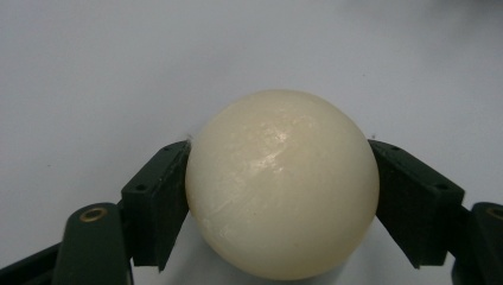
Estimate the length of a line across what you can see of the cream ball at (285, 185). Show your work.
Real size ≈ 6.0 cm
Opposite edges: (186, 185), (377, 185)
Apparent size = 377 - 186 = 191 px
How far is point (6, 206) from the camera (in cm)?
11.7
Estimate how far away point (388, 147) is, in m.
0.089
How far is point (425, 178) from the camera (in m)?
0.071
